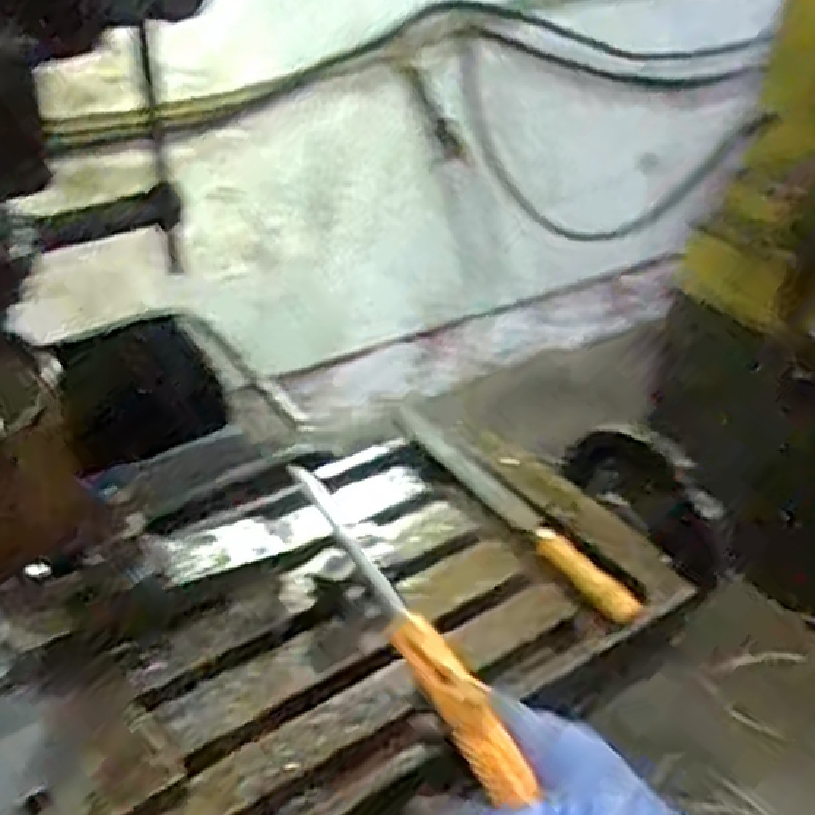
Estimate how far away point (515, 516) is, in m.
0.694
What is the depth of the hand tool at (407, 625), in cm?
41.9
